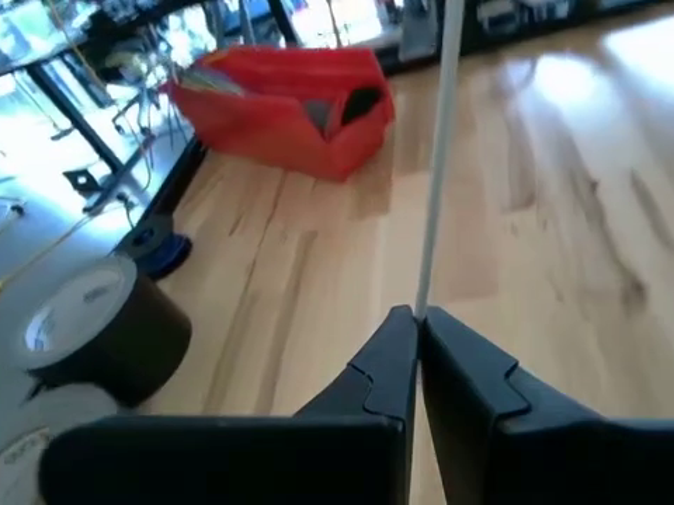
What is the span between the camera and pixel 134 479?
0.037 m

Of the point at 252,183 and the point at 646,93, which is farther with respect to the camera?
the point at 252,183

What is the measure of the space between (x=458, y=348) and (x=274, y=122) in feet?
1.369

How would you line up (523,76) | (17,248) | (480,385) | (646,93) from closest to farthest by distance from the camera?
(480,385) → (646,93) → (523,76) → (17,248)

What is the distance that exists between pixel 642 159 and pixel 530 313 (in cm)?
17.8

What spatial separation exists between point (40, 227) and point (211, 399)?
286.5cm

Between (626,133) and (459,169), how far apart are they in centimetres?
14.6

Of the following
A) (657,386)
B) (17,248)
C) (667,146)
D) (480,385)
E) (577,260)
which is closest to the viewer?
(480,385)

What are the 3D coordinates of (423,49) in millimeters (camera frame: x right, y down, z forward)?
(113, -265, 587)

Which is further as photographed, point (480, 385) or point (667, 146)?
point (667, 146)

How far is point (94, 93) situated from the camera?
123.75 inches

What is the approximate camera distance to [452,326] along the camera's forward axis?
0.090 m

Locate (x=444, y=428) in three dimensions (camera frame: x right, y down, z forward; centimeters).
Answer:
(1.9, 3.2, 8.0)

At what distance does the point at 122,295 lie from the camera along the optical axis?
1.119 feet

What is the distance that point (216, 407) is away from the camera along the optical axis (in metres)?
0.331

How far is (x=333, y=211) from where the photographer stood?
445mm

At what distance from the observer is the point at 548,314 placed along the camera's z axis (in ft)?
0.940

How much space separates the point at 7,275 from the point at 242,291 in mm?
2556

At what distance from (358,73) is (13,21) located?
2.427 meters

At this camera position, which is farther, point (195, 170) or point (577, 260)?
point (195, 170)

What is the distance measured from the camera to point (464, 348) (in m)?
0.079

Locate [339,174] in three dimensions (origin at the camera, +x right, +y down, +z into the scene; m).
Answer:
(0.003, -0.079, 0.462)

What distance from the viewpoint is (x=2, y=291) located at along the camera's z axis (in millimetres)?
2309
